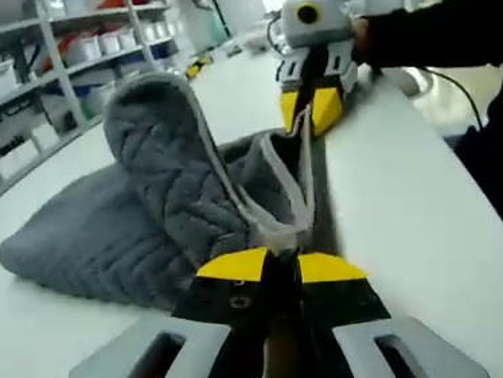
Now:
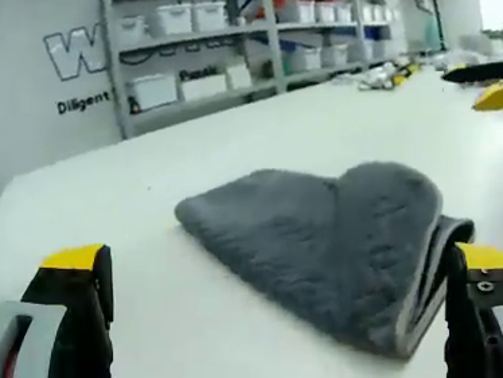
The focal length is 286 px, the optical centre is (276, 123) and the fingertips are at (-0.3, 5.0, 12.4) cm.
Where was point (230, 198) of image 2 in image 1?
[45, 219]
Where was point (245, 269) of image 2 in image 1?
[77, 278]
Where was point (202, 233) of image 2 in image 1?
[28, 267]
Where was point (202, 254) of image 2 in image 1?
[43, 294]
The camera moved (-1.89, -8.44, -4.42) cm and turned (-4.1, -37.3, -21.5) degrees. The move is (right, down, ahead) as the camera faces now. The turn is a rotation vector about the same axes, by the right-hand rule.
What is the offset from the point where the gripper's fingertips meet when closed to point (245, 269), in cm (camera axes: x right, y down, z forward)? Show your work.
Match in image 1: (77, 278)
Lens distortion: too large to triangulate
Estimated depth ~ 25.2 cm
Right of the camera ~ -3.0 cm
Down from the camera ~ 14.2 cm
From the fingertips = (right, down, depth) - fingertips = (-3.0, 14.2, 25.2) - (-0.3, 5.0, 12.4) = (-2.7, 9.2, 12.8) cm
Between the fingers? no
